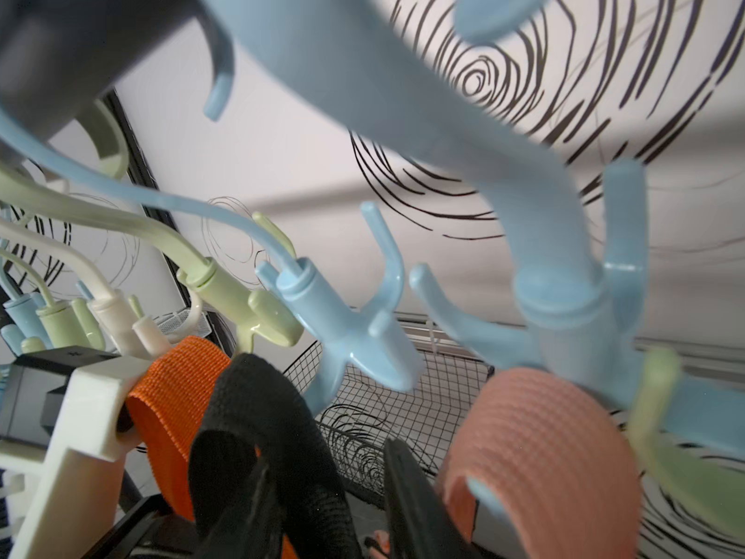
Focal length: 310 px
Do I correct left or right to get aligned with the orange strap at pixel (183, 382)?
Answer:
left
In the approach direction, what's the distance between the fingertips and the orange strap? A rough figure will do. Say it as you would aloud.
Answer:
four centimetres
